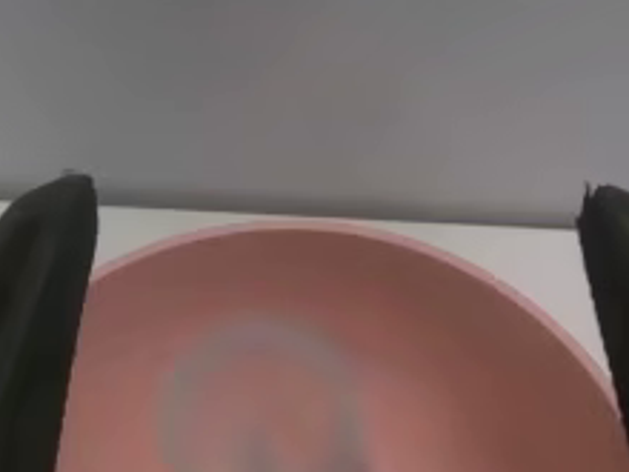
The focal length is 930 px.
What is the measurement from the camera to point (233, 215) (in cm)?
31.8

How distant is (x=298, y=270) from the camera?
224mm

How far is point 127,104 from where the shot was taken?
0.284m

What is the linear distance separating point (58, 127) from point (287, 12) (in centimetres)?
9.0

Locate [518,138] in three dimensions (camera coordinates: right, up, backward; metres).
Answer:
(0.061, 0.029, -0.283)

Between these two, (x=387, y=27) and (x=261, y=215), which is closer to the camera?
(x=387, y=27)

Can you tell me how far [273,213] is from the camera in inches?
12.60

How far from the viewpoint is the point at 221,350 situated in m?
0.233

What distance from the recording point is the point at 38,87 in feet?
0.923

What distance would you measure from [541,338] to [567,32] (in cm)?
9.2

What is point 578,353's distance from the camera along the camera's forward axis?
0.645 feet

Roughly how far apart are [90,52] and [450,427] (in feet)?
0.478

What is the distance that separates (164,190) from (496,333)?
0.474 feet

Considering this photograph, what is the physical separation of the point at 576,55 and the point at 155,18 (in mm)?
115

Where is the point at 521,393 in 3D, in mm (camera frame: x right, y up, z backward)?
(46, -35, -210)

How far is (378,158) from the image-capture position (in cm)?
29.5

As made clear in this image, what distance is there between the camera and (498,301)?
0.207 meters

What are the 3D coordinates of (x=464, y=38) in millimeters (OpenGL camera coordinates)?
(40, 53, -255)

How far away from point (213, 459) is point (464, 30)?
131 millimetres
